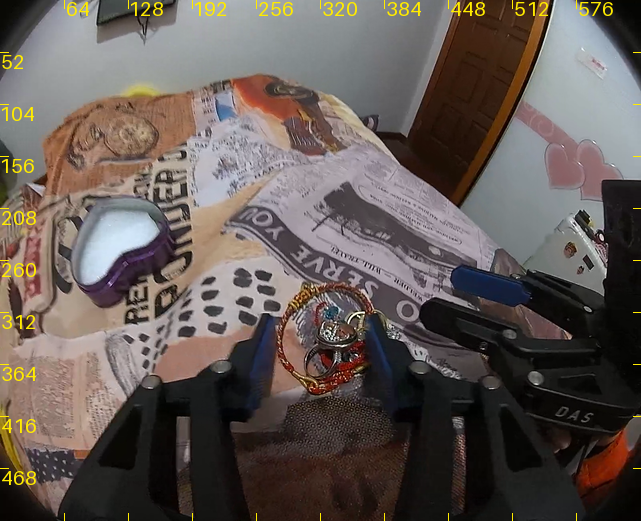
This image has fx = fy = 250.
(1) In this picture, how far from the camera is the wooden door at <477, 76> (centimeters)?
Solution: roughly 113.3 cm
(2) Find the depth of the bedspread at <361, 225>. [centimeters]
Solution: roughly 22.2 cm
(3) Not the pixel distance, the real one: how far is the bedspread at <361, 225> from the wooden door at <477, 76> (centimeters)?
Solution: roughly 191.0 cm
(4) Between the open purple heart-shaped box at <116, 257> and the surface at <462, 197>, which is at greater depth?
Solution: the surface at <462, 197>
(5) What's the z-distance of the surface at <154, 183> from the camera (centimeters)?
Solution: roughly 22.5 cm
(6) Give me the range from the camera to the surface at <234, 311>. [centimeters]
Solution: roughly 13.2 cm
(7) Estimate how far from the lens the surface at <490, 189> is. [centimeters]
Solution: roughly 95.6 cm
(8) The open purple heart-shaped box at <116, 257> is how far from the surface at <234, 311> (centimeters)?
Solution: roughly 11.2 cm
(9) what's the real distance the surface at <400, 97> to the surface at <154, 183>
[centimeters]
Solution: roughly 210.0 cm
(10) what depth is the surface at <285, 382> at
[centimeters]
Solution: roughly 11.0 cm
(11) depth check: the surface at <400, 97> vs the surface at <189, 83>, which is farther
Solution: the surface at <400, 97>
